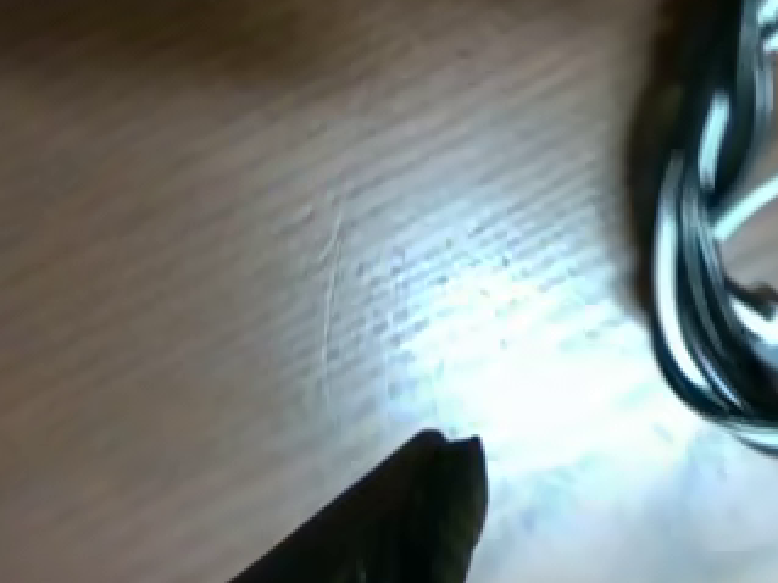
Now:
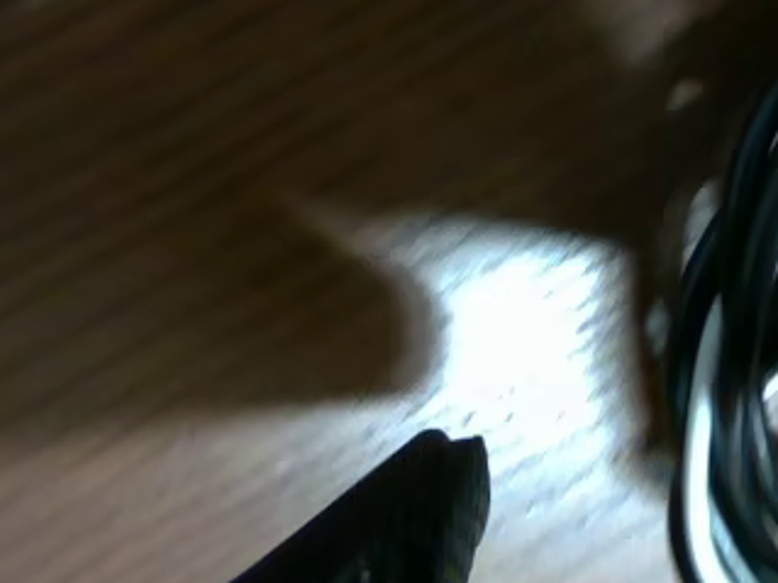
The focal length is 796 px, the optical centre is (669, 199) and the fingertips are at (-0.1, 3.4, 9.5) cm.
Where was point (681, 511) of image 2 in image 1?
[656, 309]
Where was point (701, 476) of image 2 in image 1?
[668, 278]
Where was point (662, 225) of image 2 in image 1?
[644, 117]
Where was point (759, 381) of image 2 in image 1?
[710, 219]
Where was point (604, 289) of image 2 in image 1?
[605, 158]
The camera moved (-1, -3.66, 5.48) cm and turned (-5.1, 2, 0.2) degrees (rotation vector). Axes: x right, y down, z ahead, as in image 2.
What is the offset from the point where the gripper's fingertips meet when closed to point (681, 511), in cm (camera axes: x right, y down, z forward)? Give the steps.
Match in image 1: (656, 309)
Lens distortion: small
Corrected for the turn = (656, 309) rotated by (5.1, -2, -0.2) degrees = (629, 238)
Disparity in y = 238 - 511 = -273 px
Pixels from centre = 238 - 199 = 39 px
Depth = (focal length * move down - pixels from centre * move ahead) / disparity = (796 * (-3.66) - 39 * 5.48) / (-273) = (-2913.36 - 213.72) / (-273) = -3127.08 / (-273) = 11.5 cm
Right of the camera = (x - centre x) * depth / focal length = (681 - 669) * 11.5 / 796 = 0.2 cm
Down from the camera = (y - centre y) * depth / focal length = (511 - 199) * 11.5 / 796 = 4.5 cm
From the fingertips = (right, down, depth) - fingertips = (0.2, 4.5, 11.5) - (-0.1, 3.4, 9.5) = (0.3, 1.1, 2.0) cm
Is that point where the fingertips would close? no
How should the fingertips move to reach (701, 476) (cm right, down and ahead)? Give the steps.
Match in image 1: (668, 278)
Lens distortion: small
Corrected for the turn = (668, 278) rotated by (5.1, -2, -0.2) degrees = (640, 207)
Disparity in y = 207 - 476 = -269 px
Pixels from centre = 207 - 199 = 8 px
Depth = (focal length * move down - pixels from centre * move ahead) / disparity = (796 * (-3.66) - 8 * 5.48) / (-269) = (-2913.36 - 43.84) / (-269) = -2957.2 / (-269) = 11.0 cm
Right of the camera = (x - centre x) * depth / focal length = (701 - 669) * 11.0 / 796 = 0.4 cm
Down from the camera = (y - centre y) * depth / focal length = (476 - 199) * 11.0 / 796 = 3.8 cm
From the fingertips = (right, down, depth) - fingertips = (0.4, 3.8, 11.0) - (-0.1, 3.4, 9.5) = (0.5, 0.4, 1.5) cm
Is that point where the fingertips would close? maybe
